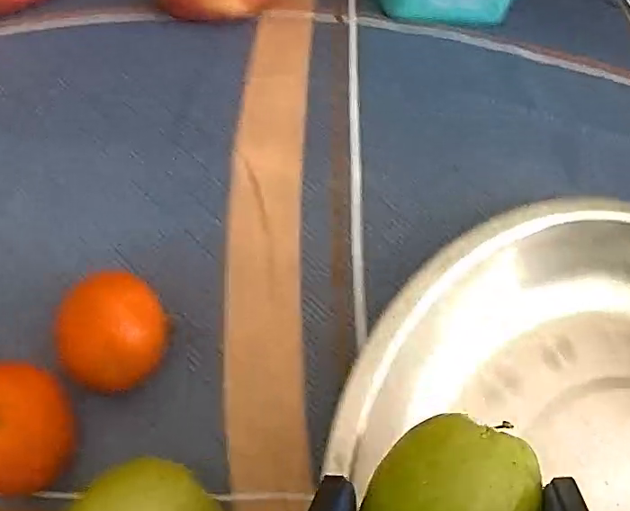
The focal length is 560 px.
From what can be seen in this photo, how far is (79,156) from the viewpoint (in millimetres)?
205

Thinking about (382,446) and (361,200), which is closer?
(382,446)

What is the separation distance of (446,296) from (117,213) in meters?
0.120

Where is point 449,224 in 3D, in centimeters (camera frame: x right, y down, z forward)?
(4.9, -1.2, 19.9)

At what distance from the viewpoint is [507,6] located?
268mm

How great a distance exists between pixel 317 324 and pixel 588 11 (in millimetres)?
279

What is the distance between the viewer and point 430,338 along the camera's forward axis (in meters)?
0.160

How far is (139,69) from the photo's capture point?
23.0 centimetres

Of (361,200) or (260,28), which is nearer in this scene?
(361,200)

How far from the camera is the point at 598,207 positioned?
0.584 feet

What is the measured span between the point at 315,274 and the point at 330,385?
0.038m

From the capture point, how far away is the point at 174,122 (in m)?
0.214

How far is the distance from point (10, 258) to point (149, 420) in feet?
0.271

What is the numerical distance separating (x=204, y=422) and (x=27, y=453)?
0.056m

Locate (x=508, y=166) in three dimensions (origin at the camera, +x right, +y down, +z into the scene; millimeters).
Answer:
(78, -38, 216)

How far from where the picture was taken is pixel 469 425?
0.104 meters

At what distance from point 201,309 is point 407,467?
99 mm

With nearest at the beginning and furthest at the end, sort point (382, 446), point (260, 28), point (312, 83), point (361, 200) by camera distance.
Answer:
point (382, 446) < point (361, 200) < point (312, 83) < point (260, 28)

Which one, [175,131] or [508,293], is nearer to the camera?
[508,293]

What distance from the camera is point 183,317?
17.7 cm

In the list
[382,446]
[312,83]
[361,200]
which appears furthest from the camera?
[312,83]

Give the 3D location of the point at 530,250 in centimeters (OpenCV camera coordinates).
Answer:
(7.1, -0.3, 17.4)

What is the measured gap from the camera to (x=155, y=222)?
0.628ft
